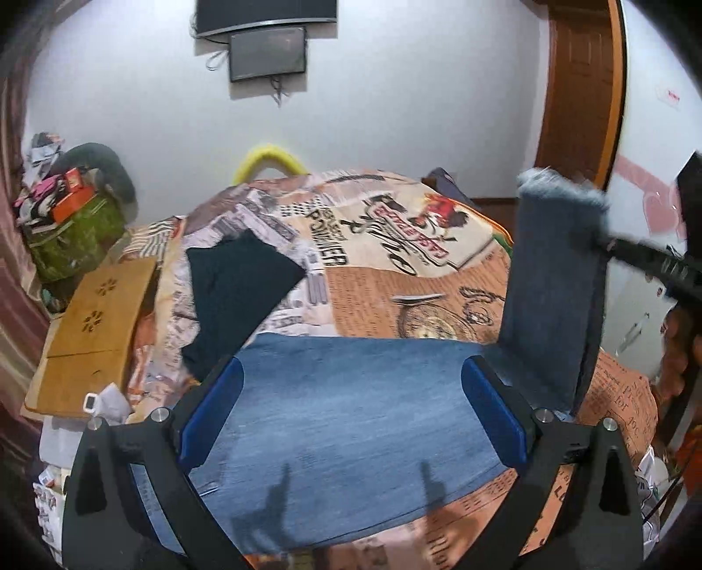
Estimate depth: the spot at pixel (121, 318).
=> 46.3 cm
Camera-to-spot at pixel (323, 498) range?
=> 15.7 cm
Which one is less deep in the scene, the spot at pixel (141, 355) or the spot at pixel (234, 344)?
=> the spot at pixel (234, 344)
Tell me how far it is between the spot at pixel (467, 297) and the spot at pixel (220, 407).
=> 47.4 cm
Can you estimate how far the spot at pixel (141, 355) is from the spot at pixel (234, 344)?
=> 29.5 cm
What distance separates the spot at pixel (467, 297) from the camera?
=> 47.4 cm
